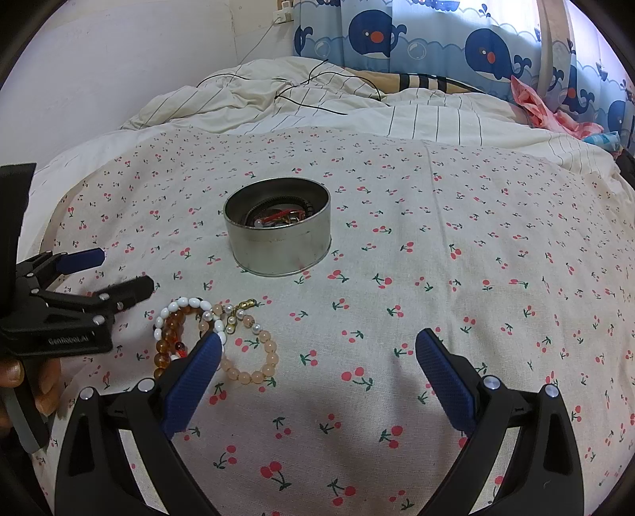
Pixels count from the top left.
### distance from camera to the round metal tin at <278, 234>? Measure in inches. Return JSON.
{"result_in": 6.8}

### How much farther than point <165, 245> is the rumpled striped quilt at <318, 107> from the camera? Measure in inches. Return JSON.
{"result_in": 12.0}

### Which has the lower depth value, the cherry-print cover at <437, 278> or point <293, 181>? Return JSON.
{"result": "cherry-print cover at <437, 278>"}

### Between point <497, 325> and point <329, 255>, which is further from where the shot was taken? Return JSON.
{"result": "point <329, 255>"}

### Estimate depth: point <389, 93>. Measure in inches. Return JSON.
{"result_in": 26.6}

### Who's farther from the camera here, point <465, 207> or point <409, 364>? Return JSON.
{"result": "point <465, 207>"}

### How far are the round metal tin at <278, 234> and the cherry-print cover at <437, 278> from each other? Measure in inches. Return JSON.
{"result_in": 4.8}

